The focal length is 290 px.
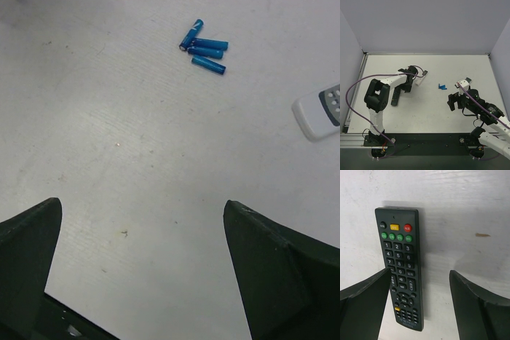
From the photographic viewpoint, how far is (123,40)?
1.185 ft

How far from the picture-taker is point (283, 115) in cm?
35.9

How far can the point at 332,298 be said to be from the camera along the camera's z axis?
6.6 centimetres

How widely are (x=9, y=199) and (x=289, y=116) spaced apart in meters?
0.356

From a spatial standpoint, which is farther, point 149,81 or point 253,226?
point 149,81

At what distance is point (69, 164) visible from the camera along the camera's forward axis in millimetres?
341

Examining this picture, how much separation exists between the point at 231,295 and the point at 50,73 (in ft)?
1.138

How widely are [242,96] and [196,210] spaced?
15.1cm

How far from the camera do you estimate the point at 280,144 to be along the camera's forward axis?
354mm

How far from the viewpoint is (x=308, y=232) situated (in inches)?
13.54

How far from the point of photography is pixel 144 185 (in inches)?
13.46

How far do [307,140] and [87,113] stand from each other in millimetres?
269

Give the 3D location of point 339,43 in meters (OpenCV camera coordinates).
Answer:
(0.211, -0.159, 0.372)

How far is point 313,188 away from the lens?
35.0cm

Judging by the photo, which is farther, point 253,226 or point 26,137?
point 26,137

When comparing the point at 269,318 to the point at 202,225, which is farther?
the point at 202,225

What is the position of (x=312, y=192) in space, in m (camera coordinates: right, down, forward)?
(0.167, 0.026, 0.349)

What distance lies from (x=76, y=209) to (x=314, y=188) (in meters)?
0.283

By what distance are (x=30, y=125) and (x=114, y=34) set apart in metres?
0.159

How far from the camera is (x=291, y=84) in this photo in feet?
1.192

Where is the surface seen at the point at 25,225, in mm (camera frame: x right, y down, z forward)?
(-53, 20, 100)
